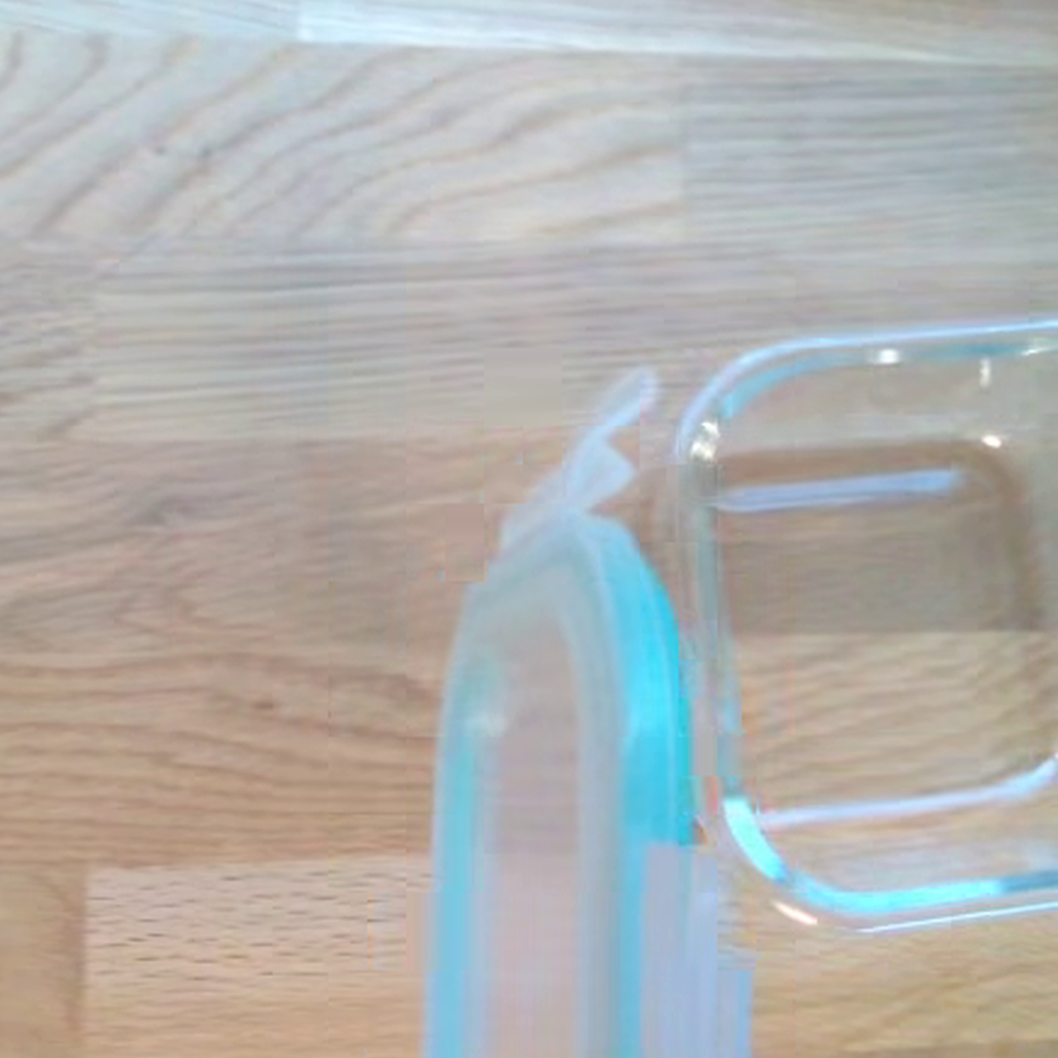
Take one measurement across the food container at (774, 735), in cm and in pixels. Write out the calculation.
Actual span: about 17.4 cm
Opposite edges: (764, 351), (764, 1049)
Apparent span = 1049 - 351 = 698 px
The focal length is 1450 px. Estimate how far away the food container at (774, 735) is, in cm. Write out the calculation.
Depth = focal length * actual span / apparent span = 1450 * 17.4 / 698 = 36.1 cm
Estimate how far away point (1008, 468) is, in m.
0.382
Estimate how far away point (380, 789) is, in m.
0.351
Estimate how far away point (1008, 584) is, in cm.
37.8
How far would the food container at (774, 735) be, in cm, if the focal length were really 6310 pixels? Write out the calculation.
Depth = focal length * actual span / apparent span = 6310 * 17.4 / 698 = 157.3 cm
